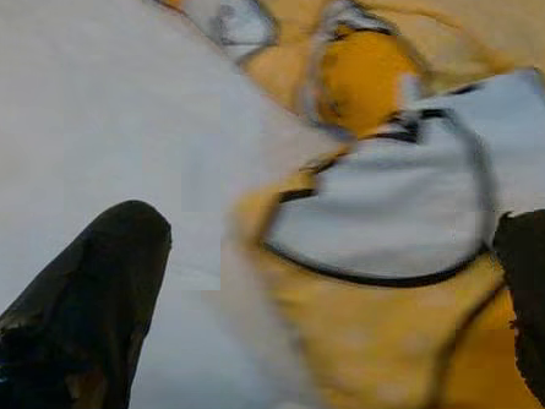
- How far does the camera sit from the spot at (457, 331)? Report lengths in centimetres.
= 23.4
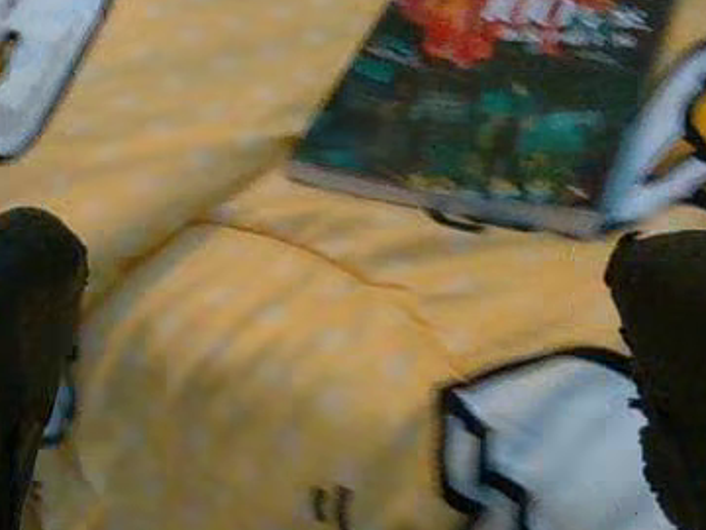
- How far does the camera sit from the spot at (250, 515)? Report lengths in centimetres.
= 33.0
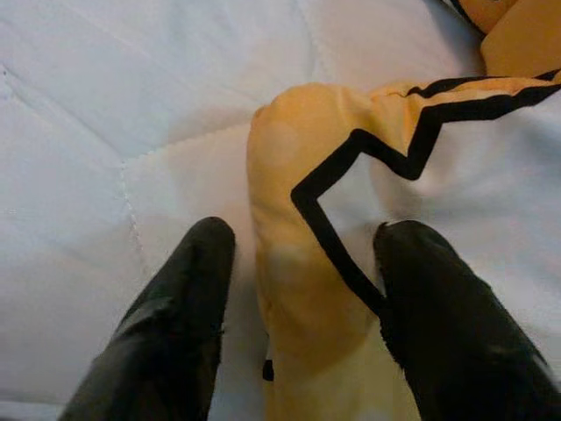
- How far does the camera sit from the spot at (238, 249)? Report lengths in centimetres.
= 10.8
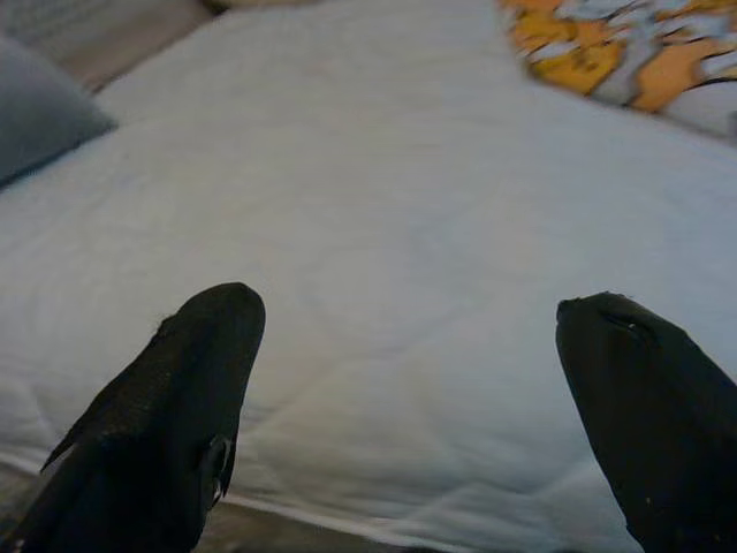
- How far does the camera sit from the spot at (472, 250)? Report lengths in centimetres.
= 37.8
